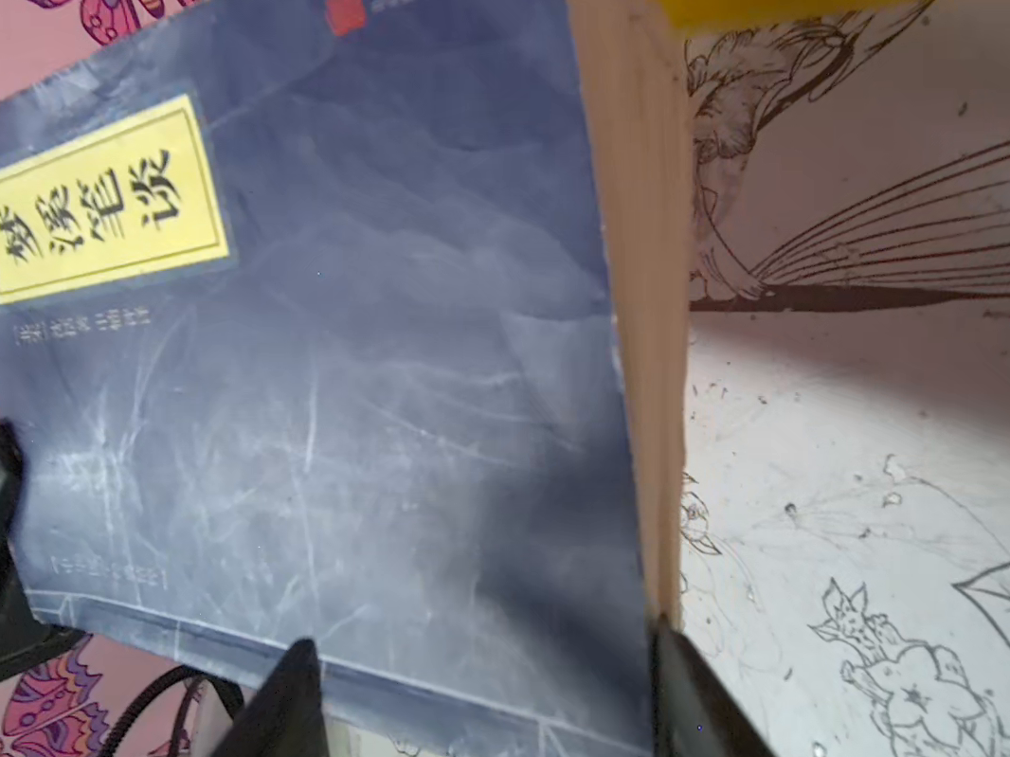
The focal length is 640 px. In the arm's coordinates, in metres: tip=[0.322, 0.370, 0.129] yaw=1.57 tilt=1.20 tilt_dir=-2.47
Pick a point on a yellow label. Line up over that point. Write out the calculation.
Yellow label: pixel (104, 211)
Where the gripper would land: (549, 666)
Offset right in the picture ~ -0.061 m
Offset up in the picture ~ 0.084 m
Picture right, in the arm's axes = (cos(yaw), sin(yaw)) = (cos(1.57), sin(1.57)) = (0.001, 1.000)
Picture up, in the arm's axes = (-sin(yaw), cos(yaw)) = (-1.000, 0.001)
Move = offset right * picture right + offset up * picture up = -0.061 * (0.001, 1.000) + 0.084 * (-1.000, 0.001) = (-0.084, -0.061) m
New position = tip + move = (0.322, 0.370) + (-0.084, -0.061) = (0.238, 0.309) m
Distance to move = sqrt((-0.084)**2 + (-0.061)**2) = 0.104 m
Lined up before the move (within 0.02 m)? 0.104 >= 0.02, so no
